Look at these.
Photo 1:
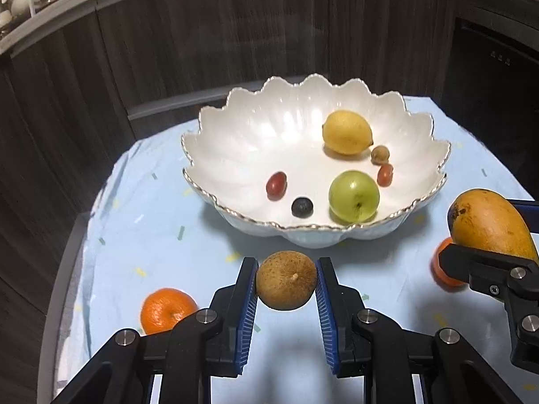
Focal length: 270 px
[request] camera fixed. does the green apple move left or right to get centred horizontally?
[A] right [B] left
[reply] B
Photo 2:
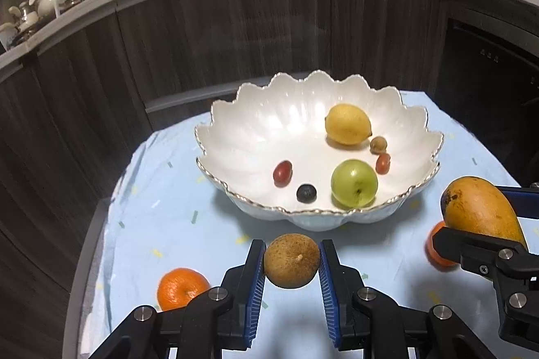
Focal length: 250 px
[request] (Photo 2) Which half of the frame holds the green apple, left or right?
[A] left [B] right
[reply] B
